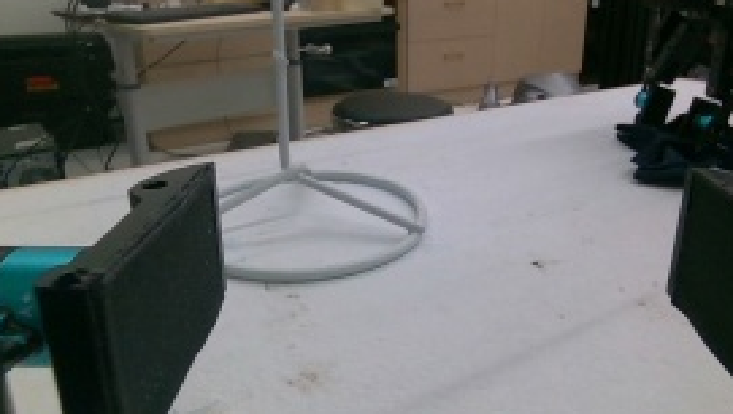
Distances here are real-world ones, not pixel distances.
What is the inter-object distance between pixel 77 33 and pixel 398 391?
2657mm

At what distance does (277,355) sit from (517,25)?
10.970 feet

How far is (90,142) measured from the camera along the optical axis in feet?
8.53

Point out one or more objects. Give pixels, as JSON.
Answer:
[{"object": "bow tie", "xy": [696, 152]}]

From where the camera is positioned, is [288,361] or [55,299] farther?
[288,361]

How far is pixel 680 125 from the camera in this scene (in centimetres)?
41.2

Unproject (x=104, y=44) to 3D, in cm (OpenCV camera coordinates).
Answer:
(-110.4, -68.5, 246.2)

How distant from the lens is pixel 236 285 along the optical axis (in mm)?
260

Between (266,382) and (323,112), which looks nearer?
(266,382)

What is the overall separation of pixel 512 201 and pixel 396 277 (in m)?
0.11

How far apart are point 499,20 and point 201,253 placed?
3.34 metres

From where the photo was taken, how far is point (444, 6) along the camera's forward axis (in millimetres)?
2976

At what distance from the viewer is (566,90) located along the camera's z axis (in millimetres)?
2427

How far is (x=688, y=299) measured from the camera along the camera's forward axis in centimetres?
9.8

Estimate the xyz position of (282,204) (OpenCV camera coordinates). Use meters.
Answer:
(-0.049, -0.002, 0.346)

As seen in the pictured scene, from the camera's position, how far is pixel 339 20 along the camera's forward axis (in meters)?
1.63

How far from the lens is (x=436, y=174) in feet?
1.28

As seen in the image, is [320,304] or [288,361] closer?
[288,361]
